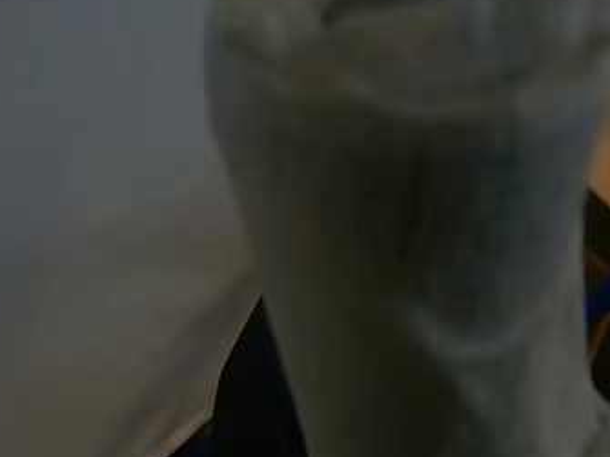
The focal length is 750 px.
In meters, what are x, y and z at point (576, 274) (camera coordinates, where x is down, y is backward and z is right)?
(0.004, -0.071, 0.026)

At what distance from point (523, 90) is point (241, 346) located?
35 millimetres

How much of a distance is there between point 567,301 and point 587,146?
1.5 cm

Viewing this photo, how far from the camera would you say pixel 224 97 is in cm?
6.9

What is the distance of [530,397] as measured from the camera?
6.5cm

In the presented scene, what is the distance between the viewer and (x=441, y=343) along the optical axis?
0.205ft

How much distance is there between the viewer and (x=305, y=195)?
6.4 cm

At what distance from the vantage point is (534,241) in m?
0.06

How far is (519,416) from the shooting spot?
0.06m

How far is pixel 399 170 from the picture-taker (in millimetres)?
61

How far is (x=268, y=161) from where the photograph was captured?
0.214 feet

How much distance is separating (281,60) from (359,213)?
1.6cm

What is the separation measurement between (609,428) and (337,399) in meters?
0.03

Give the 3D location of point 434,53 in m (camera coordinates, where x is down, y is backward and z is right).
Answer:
(-0.015, -0.063, 0.011)

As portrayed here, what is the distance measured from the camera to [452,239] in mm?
62

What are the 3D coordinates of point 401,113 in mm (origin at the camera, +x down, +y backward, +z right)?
(-9, -60, 8)
